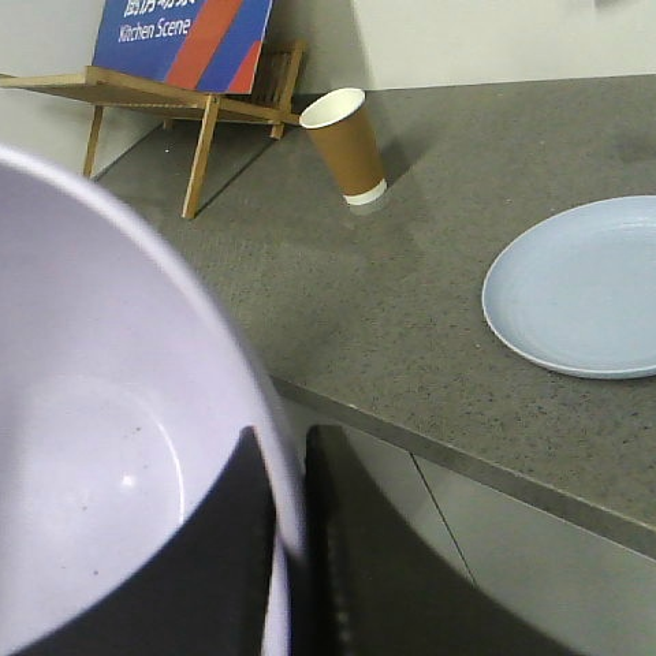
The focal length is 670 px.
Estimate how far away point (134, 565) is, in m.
0.166
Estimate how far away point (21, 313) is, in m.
0.169
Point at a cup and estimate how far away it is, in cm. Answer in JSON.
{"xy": [336, 122], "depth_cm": 82.0}
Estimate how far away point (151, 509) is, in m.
0.167
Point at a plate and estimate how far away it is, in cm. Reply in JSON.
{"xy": [612, 290], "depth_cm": 60.5}
